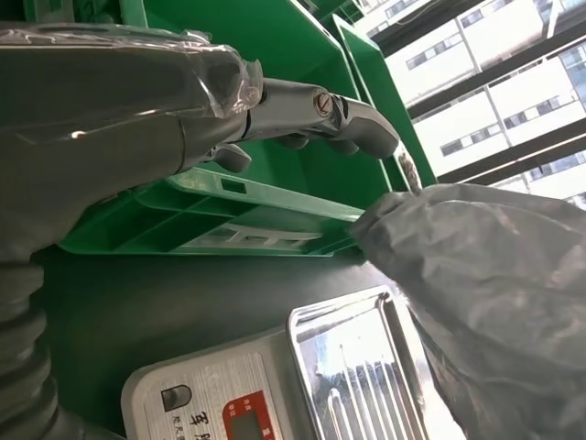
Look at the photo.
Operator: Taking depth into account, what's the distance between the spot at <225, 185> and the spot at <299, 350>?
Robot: 4.9 inches
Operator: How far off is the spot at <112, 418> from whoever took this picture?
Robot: 9.2 inches
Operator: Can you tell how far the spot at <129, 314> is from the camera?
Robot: 10.7 inches
